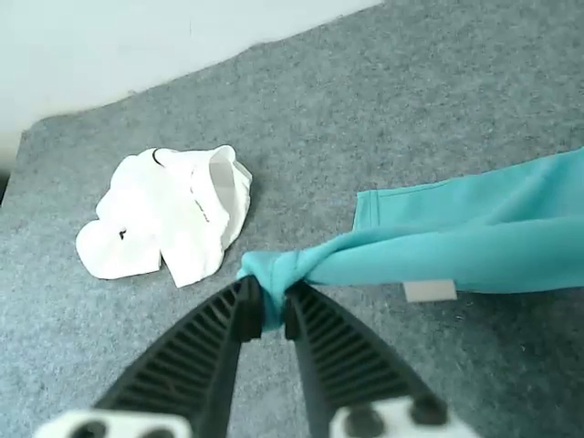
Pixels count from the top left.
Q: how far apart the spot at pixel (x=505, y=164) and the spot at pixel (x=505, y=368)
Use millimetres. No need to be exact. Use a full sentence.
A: The spot at pixel (x=505, y=164) and the spot at pixel (x=505, y=368) sit about 163 mm from each other.
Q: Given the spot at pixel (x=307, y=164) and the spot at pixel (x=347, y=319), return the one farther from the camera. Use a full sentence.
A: When the spot at pixel (x=307, y=164) and the spot at pixel (x=347, y=319) are compared by camera distance, the farther is the spot at pixel (x=307, y=164).
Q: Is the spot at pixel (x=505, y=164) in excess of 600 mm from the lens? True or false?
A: false
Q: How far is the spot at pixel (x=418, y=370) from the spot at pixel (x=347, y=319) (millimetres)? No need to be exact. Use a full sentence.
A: Between the spot at pixel (x=418, y=370) and the spot at pixel (x=347, y=319), the distance is 216 mm.
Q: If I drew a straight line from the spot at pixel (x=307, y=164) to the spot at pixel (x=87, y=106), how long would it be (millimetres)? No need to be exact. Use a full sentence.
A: The spot at pixel (x=307, y=164) and the spot at pixel (x=87, y=106) are 367 mm apart.
